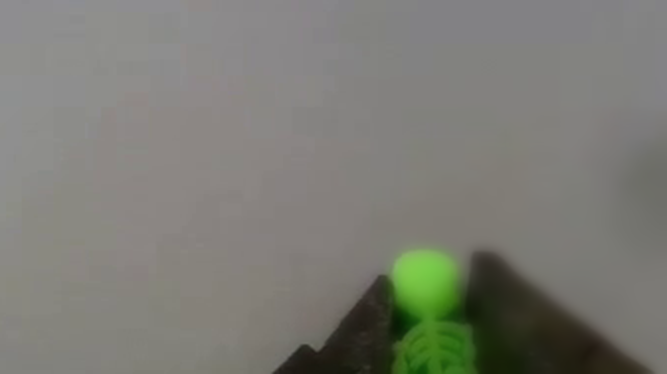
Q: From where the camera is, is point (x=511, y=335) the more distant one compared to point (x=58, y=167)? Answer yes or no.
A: no
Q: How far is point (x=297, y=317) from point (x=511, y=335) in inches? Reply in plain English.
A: Approximately 1.3 inches.
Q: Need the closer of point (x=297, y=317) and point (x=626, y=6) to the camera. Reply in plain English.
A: Point (x=297, y=317) is in front.
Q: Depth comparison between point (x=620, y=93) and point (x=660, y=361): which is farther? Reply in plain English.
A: Point (x=620, y=93).
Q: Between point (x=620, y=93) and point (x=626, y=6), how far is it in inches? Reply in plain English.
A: It comes to 0.8 inches.
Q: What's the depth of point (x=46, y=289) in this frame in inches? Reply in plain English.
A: The depth is 3.9 inches.
